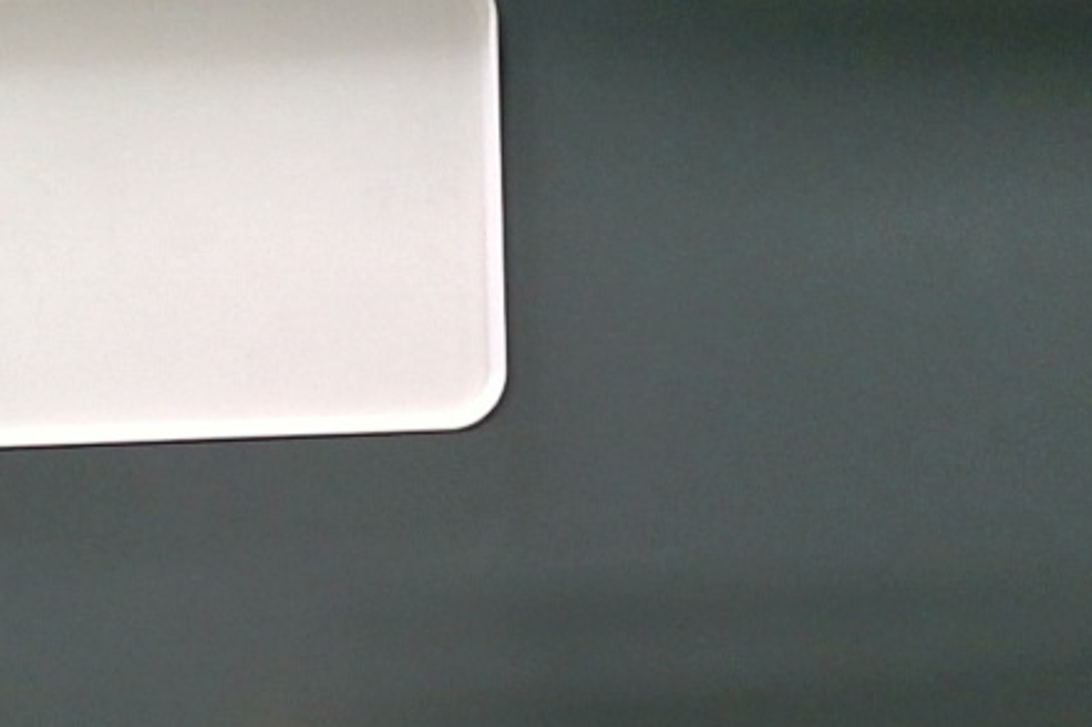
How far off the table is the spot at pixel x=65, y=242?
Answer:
0.0cm
